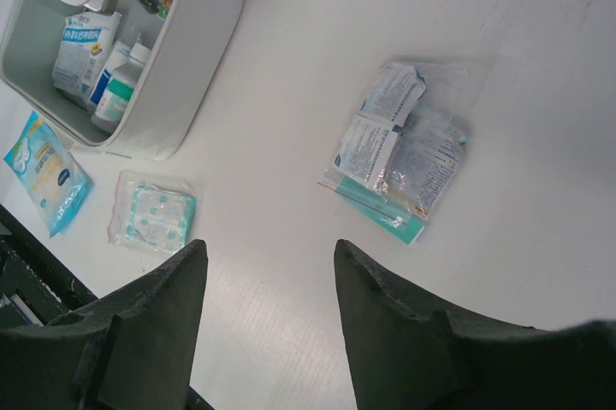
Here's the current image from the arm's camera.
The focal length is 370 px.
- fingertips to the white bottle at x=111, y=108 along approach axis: 0.25 m
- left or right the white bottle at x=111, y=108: left
